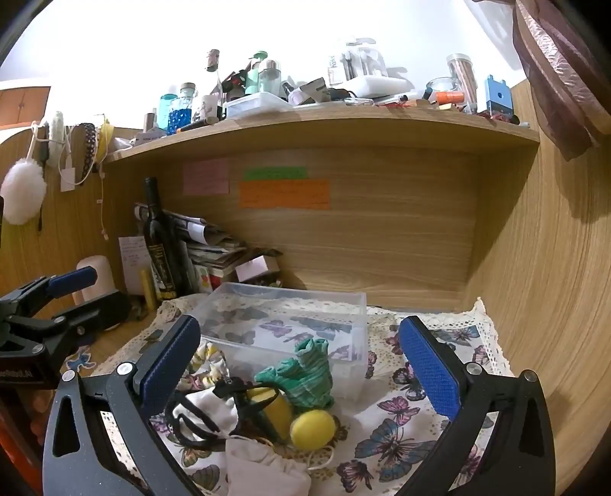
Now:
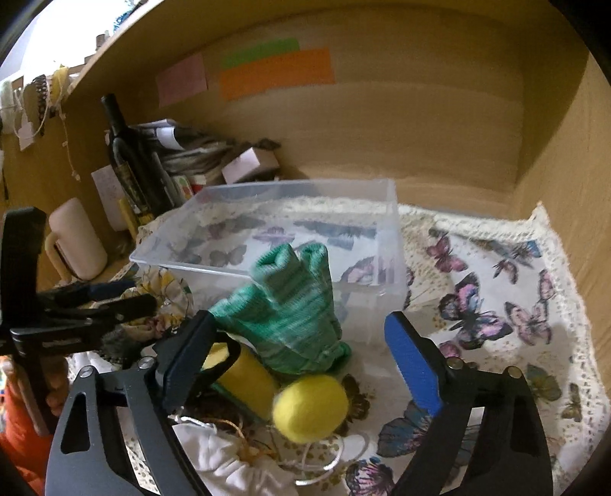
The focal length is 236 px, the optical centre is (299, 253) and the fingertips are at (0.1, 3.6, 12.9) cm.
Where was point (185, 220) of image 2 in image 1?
[205, 304]
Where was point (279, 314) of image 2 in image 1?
[305, 373]
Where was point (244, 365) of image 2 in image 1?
[278, 401]
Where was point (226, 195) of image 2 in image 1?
[237, 289]
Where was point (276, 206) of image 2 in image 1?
[277, 303]
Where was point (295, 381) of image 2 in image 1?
[306, 411]
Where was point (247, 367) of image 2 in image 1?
[280, 402]
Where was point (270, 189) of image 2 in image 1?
[273, 290]
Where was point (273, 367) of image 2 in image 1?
[295, 403]
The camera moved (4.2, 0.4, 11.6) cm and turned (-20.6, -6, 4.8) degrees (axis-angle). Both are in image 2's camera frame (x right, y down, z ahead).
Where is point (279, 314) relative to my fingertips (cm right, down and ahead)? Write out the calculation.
Match in image 1: (305, 373)
Lens distortion: small
With the camera's turn undone = (305, 373) rotated by (20.6, 6, -4.8) degrees = (334, 278)
Disparity in x = 334 - 279 = 55 px
Pixels from centre = 334 - 299 = 35 px
Depth = (focal length * move right - pixels from centre * move ahead) / disparity = (236 * 4.2 - 35 * 11.6) / 55 = (991.2 - 406) / 55 = 585.2 / 55 = 10.6 cm
Right of the camera = (x - centre x) * depth / focal length = (279 - 299) * 10.6 / 236 = -0.9 cm
Down from the camera = (y - centre y) * depth / focal length = (314 - 253) * 10.6 / 236 = 2.7 cm
From the fingertips = (right, down, depth) - fingertips = (-0.9, 2.7, 10.6) - (0.1, 3.6, 12.9) = (-1.0, -0.9, -2.3) cm
Between the fingers? maybe
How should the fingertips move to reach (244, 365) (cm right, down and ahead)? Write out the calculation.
Match in image 1: (278, 401)
Lens distortion: significant, but it mostly cancels in the depth
With the camera's turn undone = (278, 401) rotated by (20.6, 6, -4.8) degrees = (312, 301)
Disparity in x = 312 - 244 = 68 px
Pixels from centre = 312 - 299 = 13 px
Depth = (focal length * move right - pixels from centre * move ahead) / disparity = (236 * 4.2 - 13 * 11.6) / 68 = (991.2 - 150.8) / 68 = 840.4 / 68 = 12.4 cm
Right of the camera ~ -3.3 cm
Down from the camera ~ 6.6 cm
From the fingertips = (right, down, depth) - fingertips = (-3.3, 6.6, 12.4) - (0.1, 3.6, 12.9) = (-3.4, 3.0, -0.5) cm
Between the fingers? no
